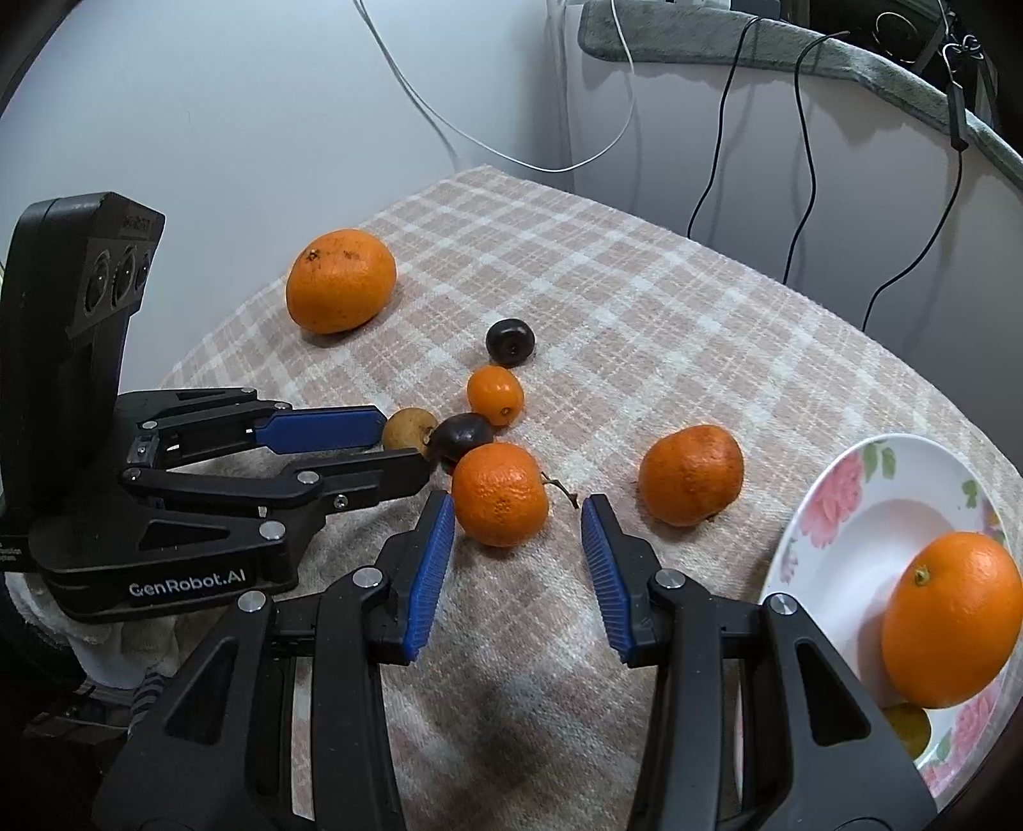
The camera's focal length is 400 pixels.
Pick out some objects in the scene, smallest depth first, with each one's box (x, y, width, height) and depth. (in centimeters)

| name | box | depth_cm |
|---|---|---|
| large orange fruit | [638, 424, 106, 103] | 11.7 |
| large orange fruit | [451, 443, 98, 105] | 12.3 |
| dark purple fruit | [427, 412, 67, 51] | 15.3 |
| large orange fruit | [466, 365, 58, 62] | 16.6 |
| dark purple fruit | [486, 318, 49, 50] | 18.9 |
| large orange fruit | [286, 229, 110, 105] | 20.0 |

